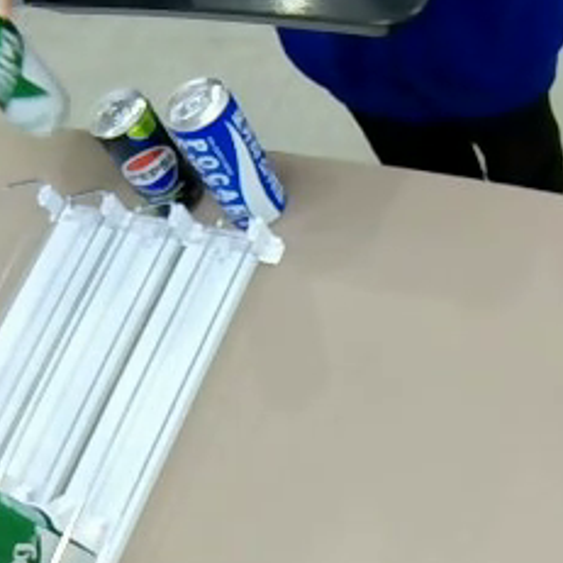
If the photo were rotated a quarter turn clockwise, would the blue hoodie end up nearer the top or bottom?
Bottom
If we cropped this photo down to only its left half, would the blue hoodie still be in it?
No
